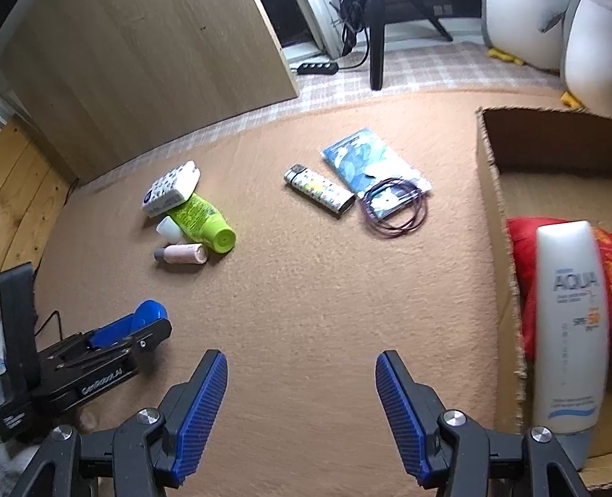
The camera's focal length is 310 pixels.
Question: Which is farther from the spot the photo was taken from, the blue packet near <369, 162> or the wooden board near <146, 45>?
Answer: wooden board

Question: Which is farther from the spot the photo was taken from, the lighter near <318, 188> or the tissue pack near <172, 188>?
Answer: tissue pack

Question: Which is farther from the spot the photo was taken from, the disc near <150, 312> or the pink bottle near <181, 254>?
Answer: pink bottle

Question: Which is farther from the spot the photo was taken from, the spot at pixel <70, 416> or the white cap near <167, 227>?
Answer: white cap near <167, 227>

Question: Which is farther from the spot the photo was taken from, the tripod near <376, 26> or the spot at pixel <173, 461>?
Answer: tripod near <376, 26>

Question: Give me the range from the camera to the green tube near <202, 223>. In mm, please. No need to be exact. Number only.
Answer: 312

Question: What distance separates the spot at pixel <301, 135> from the camera? In mm, please. No need to be exact. Number only.
Answer: 360

